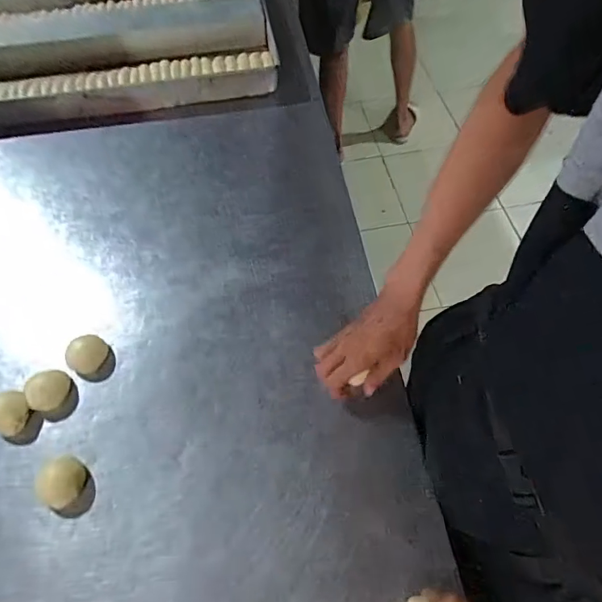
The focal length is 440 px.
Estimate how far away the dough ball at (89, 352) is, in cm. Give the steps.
Opposite edges: (64, 354), (108, 354)
True size ≈ 6.1 cm
Apparent size = 108 - 64 = 44 px
Distance from the camera = focal length × true size / apparent size = 440 × 6.1 / 44 = 61.0 cm
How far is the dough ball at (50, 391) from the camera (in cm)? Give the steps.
Opposite edges: (23, 389), (70, 389)
True size ≈ 6.3 cm
Apparent size = 70 - 23 = 47 px
Distance from the camera = focal length × true size / apparent size = 440 × 6.3 / 47 = 59.0 cm
